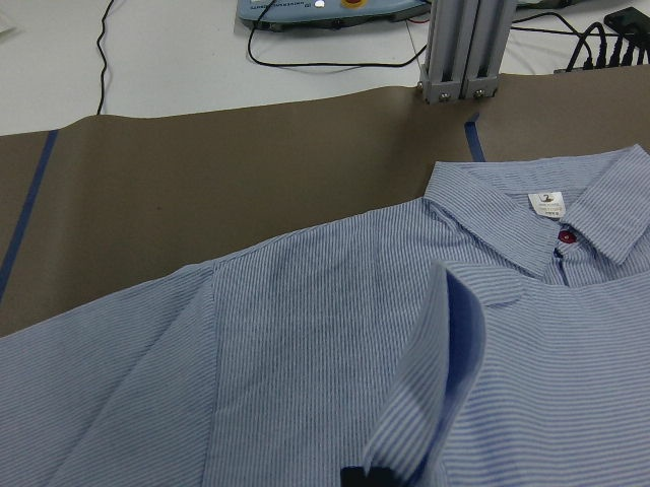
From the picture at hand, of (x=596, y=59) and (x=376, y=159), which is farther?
(x=596, y=59)

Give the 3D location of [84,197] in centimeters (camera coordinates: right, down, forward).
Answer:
(-21.3, -4.0, 41.5)

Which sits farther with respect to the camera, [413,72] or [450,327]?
[413,72]

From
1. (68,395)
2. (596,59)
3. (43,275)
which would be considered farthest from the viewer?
(596,59)

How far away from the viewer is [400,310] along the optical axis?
1.087 feet

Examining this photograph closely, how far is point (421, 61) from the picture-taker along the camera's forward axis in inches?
25.53

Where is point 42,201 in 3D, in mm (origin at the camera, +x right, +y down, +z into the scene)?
(-252, -36, 416)

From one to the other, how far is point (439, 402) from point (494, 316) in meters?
0.165

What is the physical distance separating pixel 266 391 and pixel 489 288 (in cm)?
17.1

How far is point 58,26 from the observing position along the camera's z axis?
0.768m

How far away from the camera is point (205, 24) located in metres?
0.739

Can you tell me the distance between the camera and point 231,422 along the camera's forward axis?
0.299 meters

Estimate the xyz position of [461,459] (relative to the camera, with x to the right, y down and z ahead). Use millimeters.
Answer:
(78, 126, 272)

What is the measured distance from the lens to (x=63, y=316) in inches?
13.79

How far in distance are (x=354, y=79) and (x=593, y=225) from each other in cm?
39.4

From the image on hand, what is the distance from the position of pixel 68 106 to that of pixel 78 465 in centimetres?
53.0

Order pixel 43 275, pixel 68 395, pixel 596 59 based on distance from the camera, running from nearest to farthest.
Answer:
pixel 68 395
pixel 43 275
pixel 596 59

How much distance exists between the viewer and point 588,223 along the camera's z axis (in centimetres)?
35.2

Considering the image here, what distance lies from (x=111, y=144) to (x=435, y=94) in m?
0.309

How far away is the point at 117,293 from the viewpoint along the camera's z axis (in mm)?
358

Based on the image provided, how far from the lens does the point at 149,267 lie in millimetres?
370

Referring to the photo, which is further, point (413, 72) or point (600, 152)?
point (413, 72)

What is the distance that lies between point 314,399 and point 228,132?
0.266 metres
